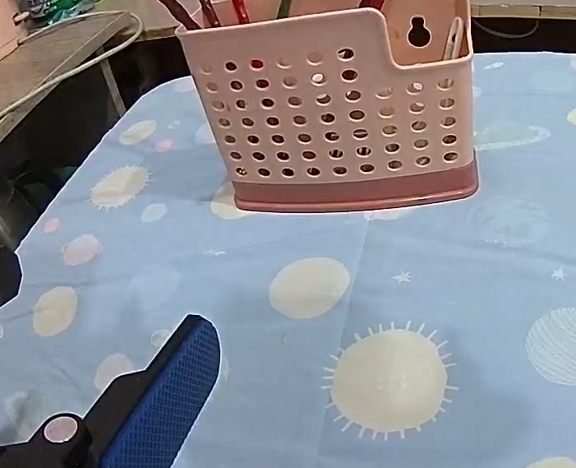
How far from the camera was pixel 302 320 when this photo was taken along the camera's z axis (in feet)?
1.004

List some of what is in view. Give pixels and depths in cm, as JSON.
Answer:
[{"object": "blue planet-print tablecloth", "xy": [463, 284], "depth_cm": 29.0}, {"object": "pink perforated plastic utensil holder", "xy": [340, 110], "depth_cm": 31.2}]

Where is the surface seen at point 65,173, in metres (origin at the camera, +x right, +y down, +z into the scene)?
(-0.367, -0.084, 0.768)

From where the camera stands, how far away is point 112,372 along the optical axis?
31.5 cm

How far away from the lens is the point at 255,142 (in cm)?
35.2

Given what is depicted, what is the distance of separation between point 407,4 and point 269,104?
0.374 ft

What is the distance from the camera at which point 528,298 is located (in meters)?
0.269

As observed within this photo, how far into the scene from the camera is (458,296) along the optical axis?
0.285 m

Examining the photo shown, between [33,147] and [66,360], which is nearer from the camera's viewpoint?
[66,360]

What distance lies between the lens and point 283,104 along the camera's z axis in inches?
12.56

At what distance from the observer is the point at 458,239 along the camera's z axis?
315 millimetres

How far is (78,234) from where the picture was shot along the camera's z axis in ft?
1.411

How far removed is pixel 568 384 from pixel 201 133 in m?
0.398

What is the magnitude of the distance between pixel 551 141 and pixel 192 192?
0.986 ft

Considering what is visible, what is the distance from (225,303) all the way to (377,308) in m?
0.101

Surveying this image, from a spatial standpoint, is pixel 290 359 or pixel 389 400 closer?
pixel 389 400

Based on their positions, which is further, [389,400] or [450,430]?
[389,400]

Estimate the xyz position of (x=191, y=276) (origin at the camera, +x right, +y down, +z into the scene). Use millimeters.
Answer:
(-70, 31, 358)
